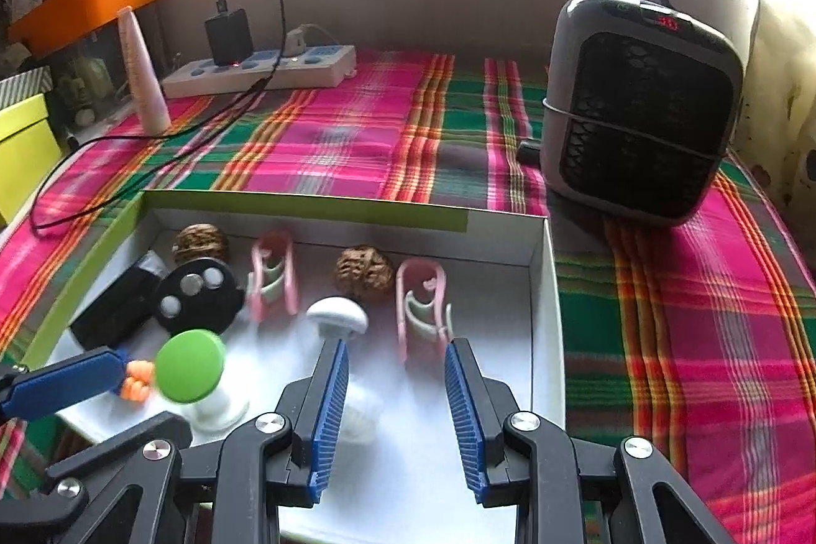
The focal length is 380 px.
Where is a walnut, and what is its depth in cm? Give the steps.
Pixel: (362, 272)
Edge pixels: (334, 272), (394, 272)
Size in the image = 394 − 334 = 60 px
Real size ≈ 2.7 cm
Depth = focal length × real size ÷ size in the image = 380 × 2.7 ÷ 60 = 17.1 cm
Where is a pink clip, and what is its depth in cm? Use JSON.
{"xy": [269, 281], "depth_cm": 17.9}
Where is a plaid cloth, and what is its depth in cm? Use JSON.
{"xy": [700, 342], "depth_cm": 15.1}
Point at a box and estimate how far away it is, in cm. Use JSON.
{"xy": [396, 500], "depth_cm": 12.0}
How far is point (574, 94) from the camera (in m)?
0.17
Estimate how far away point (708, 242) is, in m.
0.20
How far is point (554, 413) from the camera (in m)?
0.11
